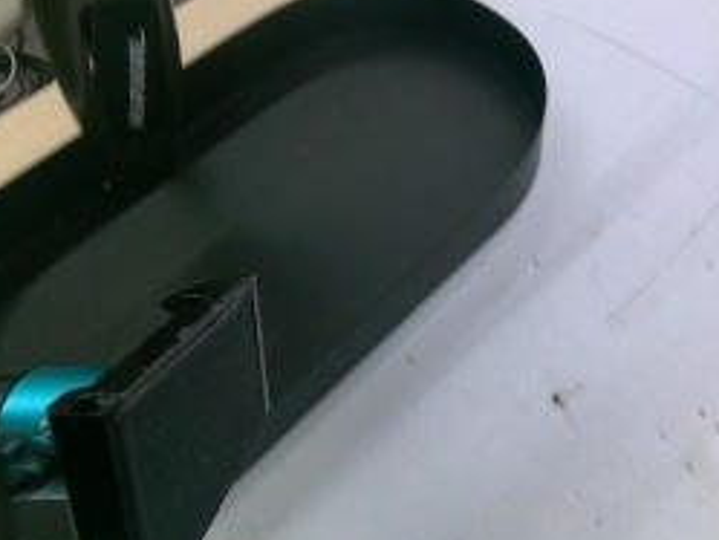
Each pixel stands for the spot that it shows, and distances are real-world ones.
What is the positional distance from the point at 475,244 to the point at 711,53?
167 mm

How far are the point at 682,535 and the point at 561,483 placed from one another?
43mm

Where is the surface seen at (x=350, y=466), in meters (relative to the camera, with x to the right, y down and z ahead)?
(-0.002, 0.070, 0.226)

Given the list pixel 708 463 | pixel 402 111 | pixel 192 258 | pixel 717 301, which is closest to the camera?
pixel 708 463

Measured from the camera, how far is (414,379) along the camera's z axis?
238 millimetres

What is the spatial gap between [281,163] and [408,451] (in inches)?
5.78

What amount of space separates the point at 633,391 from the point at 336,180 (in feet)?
0.51

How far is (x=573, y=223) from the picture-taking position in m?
0.26

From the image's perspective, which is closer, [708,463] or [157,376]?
[157,376]

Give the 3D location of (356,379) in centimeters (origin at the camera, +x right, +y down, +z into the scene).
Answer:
(0.0, 4.2, 24.2)

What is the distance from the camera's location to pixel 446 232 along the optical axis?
26.5cm

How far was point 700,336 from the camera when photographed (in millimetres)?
223

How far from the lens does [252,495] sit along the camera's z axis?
0.23 metres

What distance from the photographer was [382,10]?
326mm

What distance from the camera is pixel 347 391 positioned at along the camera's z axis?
0.24 meters

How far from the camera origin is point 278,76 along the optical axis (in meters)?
0.32

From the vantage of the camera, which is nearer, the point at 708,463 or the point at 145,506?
the point at 145,506

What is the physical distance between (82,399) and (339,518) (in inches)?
6.58

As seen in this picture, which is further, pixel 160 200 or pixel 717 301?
pixel 160 200

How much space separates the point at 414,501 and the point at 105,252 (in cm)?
17.2

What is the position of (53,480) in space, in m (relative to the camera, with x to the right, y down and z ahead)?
(-0.033, 0.023, 0.074)

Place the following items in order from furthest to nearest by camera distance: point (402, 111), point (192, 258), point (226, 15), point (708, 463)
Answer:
point (226, 15) > point (402, 111) > point (192, 258) > point (708, 463)

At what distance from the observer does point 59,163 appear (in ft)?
0.94
